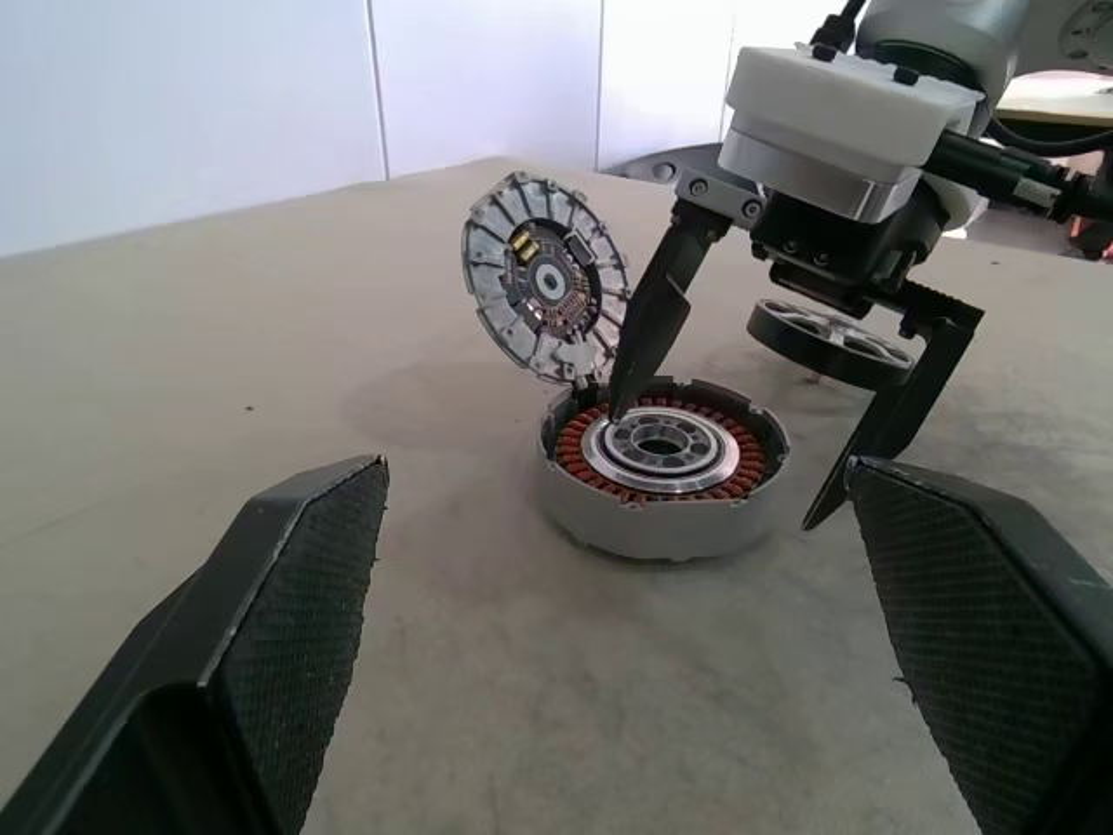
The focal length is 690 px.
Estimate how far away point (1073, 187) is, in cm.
15.8
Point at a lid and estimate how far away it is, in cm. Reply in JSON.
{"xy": [543, 261], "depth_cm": 25.3}
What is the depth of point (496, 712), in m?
0.18
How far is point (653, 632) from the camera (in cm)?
20.2
